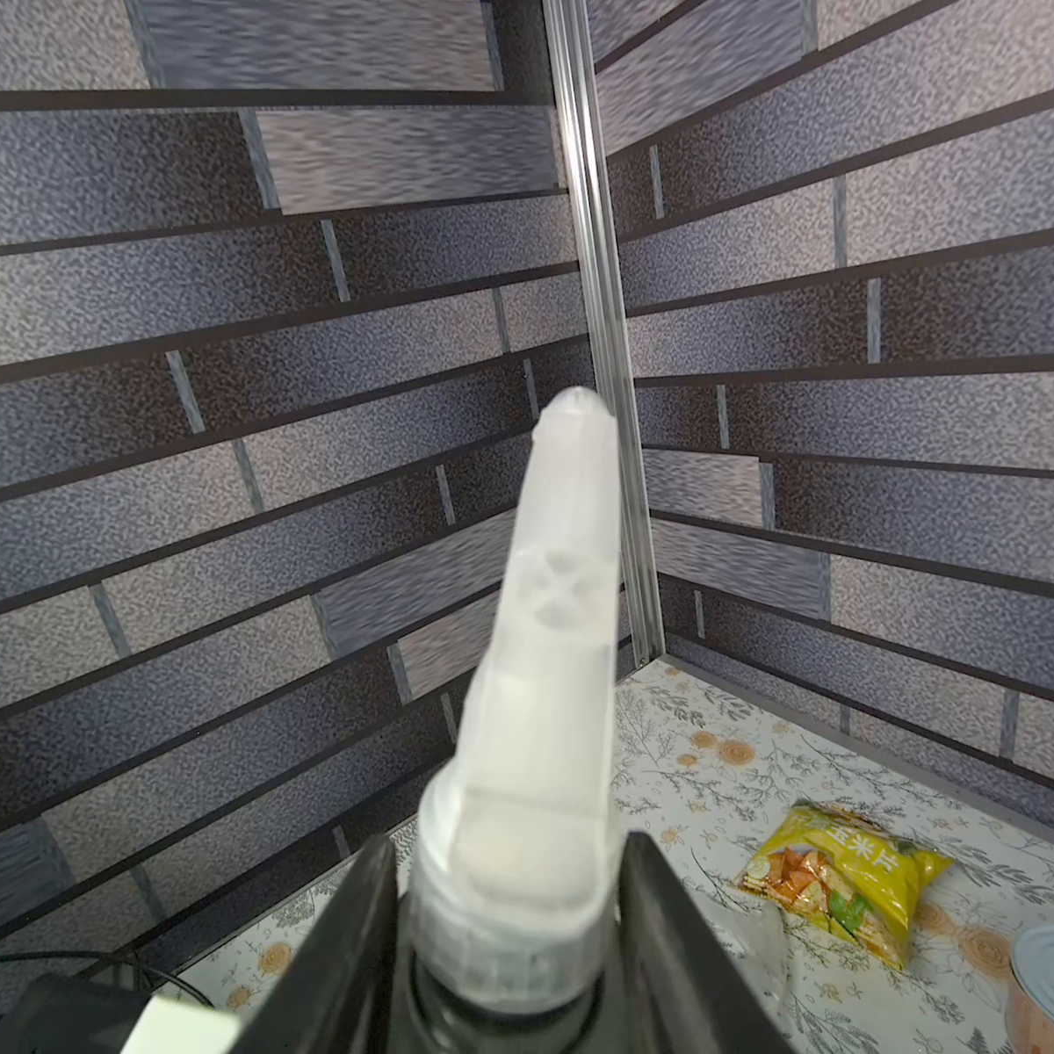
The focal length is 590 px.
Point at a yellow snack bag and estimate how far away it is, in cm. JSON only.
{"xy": [848, 876], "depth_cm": 48.3}
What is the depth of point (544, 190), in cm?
71.7
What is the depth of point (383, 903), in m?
0.08
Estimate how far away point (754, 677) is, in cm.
79.1
